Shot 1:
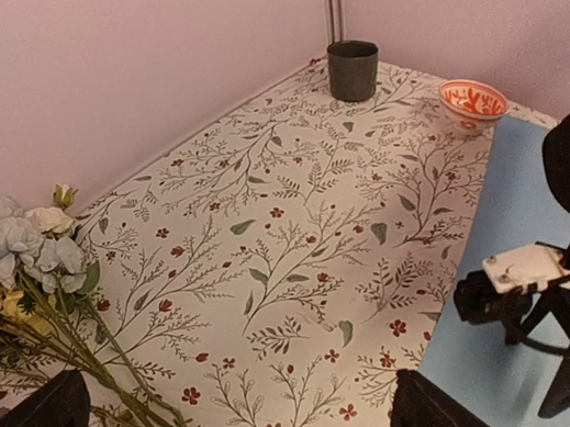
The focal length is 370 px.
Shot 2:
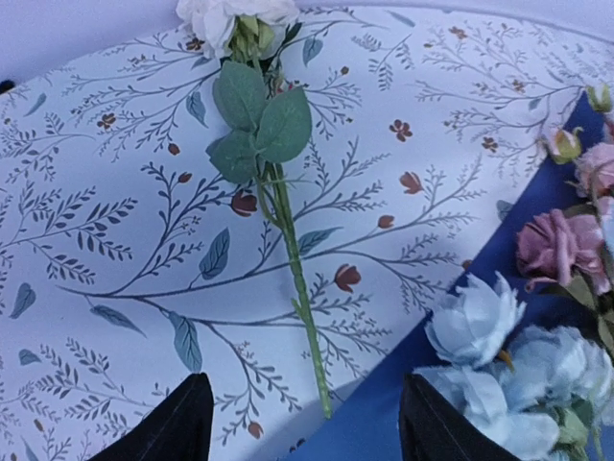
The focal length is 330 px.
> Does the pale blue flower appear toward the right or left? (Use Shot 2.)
right
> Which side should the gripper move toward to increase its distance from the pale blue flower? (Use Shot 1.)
right
